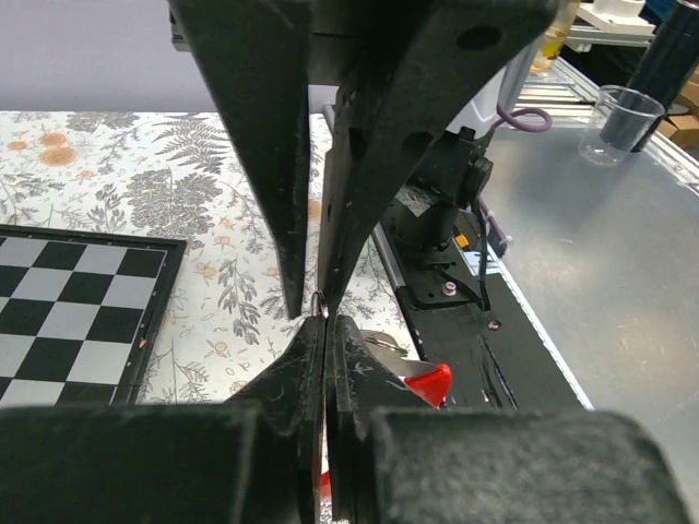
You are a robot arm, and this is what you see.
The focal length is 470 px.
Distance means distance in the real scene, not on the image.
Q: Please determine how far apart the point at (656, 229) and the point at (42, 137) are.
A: About 78 cm apart.
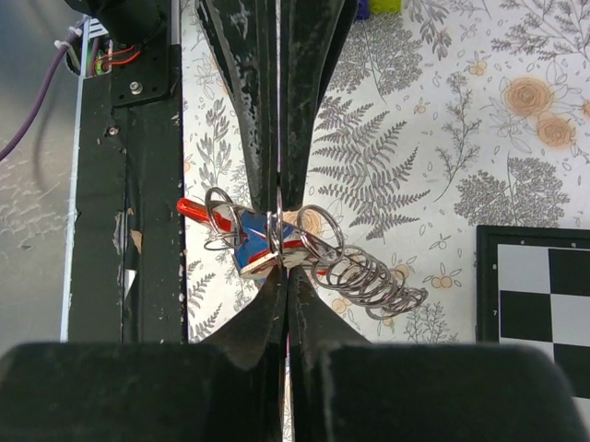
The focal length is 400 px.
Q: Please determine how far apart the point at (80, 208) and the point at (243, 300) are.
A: About 21 cm apart.
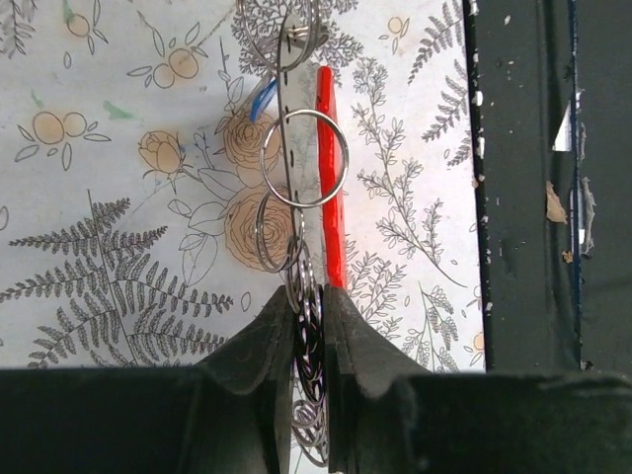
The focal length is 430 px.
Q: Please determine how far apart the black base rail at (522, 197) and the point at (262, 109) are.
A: About 15 cm apart.
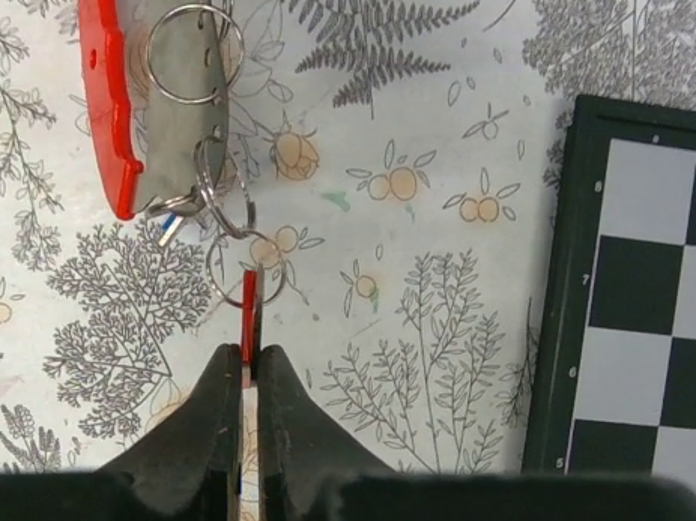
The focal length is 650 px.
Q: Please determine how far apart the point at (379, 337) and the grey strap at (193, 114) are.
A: About 13 cm apart.
